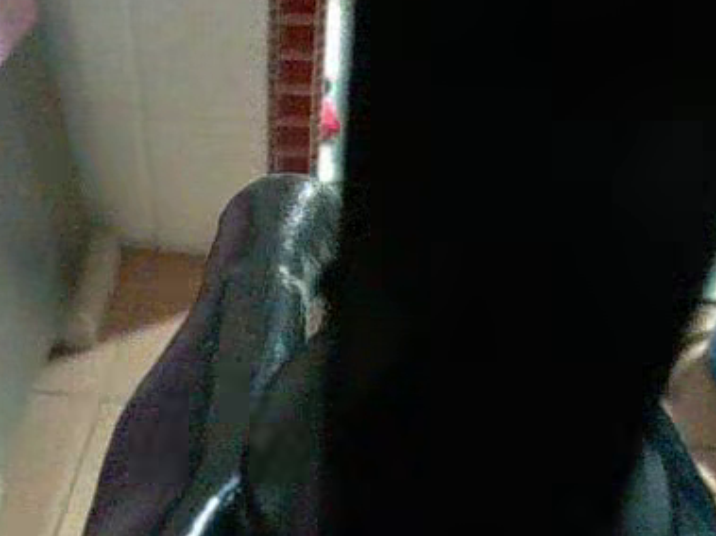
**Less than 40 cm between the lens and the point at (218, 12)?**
no

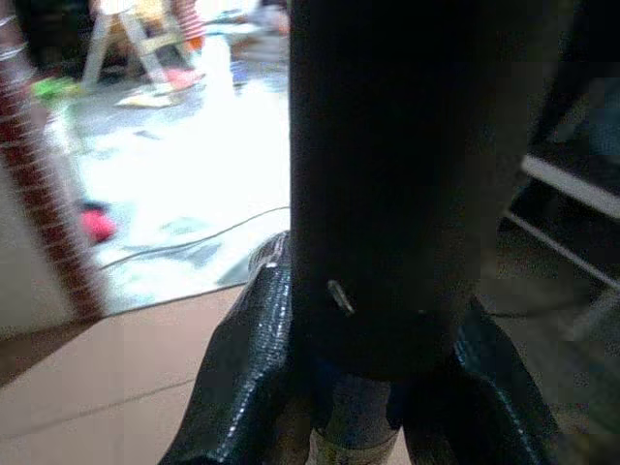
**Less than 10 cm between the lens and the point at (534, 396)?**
yes

